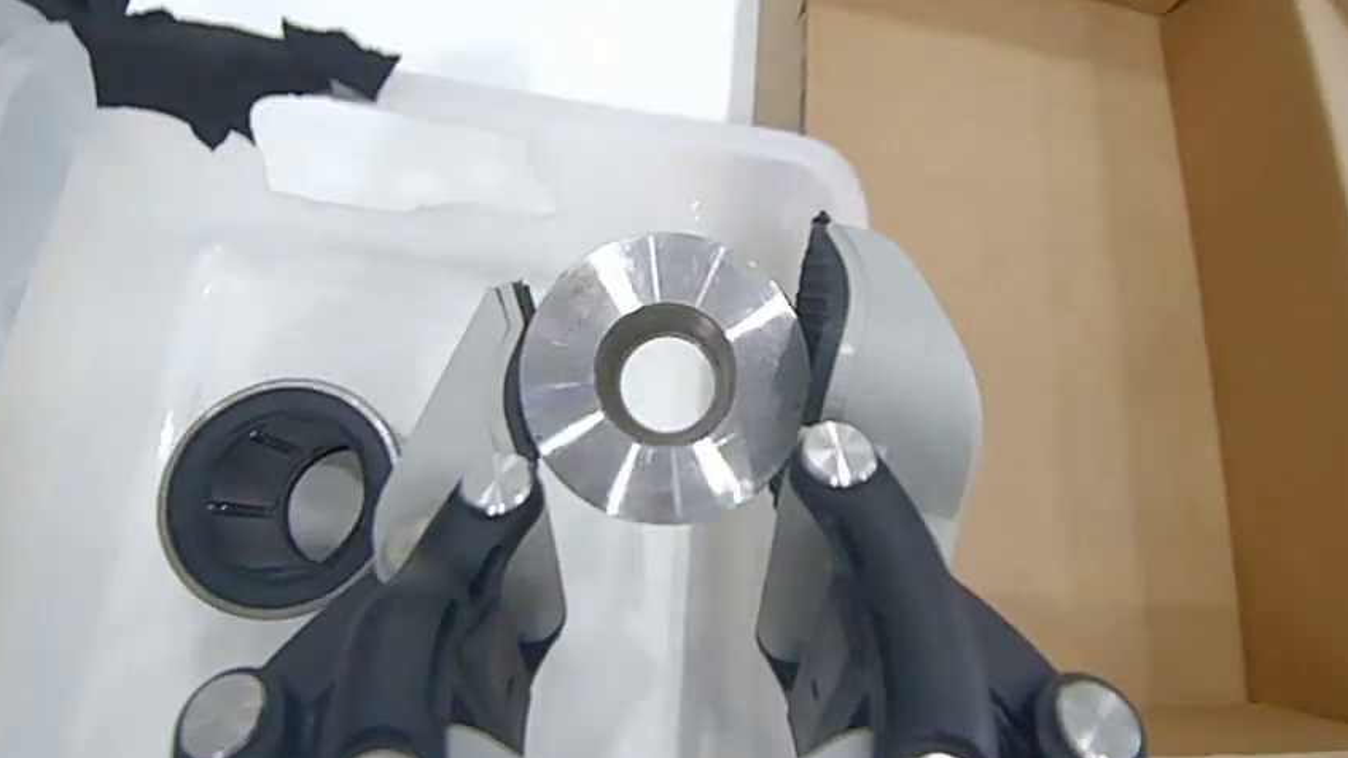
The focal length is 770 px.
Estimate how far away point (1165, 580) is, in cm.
28.0
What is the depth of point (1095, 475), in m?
0.29
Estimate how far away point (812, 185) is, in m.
0.19
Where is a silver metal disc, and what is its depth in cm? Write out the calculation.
Position in the image: (667, 285)
Edge pixels: (663, 233), (663, 523)
Size in the image = 523 - 233 = 290 px
True size ≈ 4.2 cm
Depth = focal length × true size / size in the image = 770 × 4.2 / 290 = 11.2 cm
